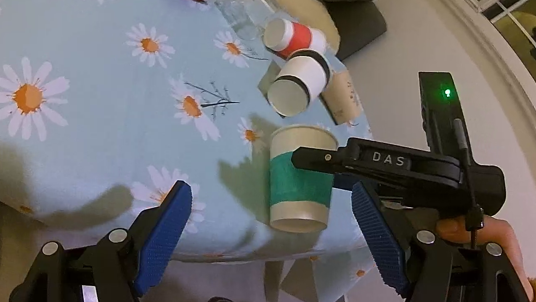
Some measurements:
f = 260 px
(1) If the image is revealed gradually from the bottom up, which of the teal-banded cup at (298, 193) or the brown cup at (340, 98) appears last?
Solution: The brown cup.
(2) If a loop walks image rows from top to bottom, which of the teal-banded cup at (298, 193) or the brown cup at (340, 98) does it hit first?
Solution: The brown cup.
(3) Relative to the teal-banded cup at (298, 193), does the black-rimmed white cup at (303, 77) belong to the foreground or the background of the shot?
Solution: The background.
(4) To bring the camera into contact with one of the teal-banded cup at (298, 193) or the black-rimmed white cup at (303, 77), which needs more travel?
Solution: The black-rimmed white cup.
